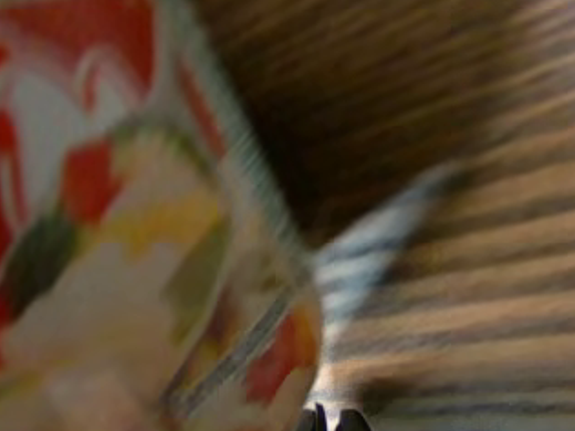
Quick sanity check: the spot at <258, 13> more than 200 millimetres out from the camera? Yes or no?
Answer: no
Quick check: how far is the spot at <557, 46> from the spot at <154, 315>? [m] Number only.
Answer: 0.050
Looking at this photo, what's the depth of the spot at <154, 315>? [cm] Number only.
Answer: 6.3
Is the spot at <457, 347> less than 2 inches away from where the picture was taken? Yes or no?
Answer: no
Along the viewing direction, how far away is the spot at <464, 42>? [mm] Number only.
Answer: 63
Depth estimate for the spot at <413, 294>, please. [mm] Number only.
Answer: 82
